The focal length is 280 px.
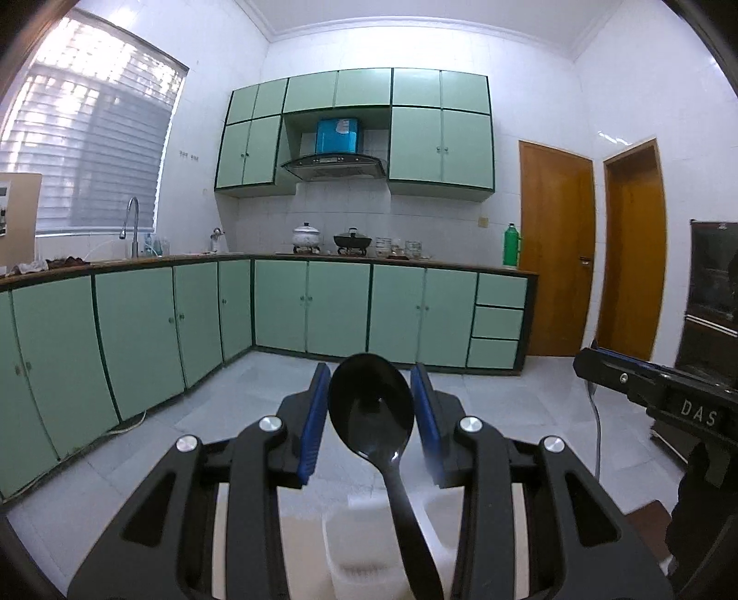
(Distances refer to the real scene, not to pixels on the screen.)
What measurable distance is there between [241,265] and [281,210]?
33.24 inches

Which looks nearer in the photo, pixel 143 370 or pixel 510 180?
pixel 143 370

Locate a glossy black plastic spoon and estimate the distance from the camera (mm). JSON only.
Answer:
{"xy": [371, 406], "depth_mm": 115}

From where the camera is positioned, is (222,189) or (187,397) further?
(222,189)

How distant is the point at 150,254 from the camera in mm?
1465

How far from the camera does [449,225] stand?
7.546 ft

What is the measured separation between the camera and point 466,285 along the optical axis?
1.845m

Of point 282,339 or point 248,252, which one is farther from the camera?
point 248,252

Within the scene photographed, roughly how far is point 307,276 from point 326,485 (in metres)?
1.463

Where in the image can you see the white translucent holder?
(364,544)

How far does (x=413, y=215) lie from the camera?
2.335 metres

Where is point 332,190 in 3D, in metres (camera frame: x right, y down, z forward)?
(-0.334, -1.015, 2.405)

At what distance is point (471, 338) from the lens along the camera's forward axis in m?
1.904

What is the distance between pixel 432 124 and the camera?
5.786 feet

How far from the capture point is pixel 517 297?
70.68 inches

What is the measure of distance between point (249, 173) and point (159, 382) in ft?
5.779

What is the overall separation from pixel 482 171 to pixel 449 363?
1422mm

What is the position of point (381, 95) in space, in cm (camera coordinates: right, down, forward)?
(9.2, -160.8, 177.3)

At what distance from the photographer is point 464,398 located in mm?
1605
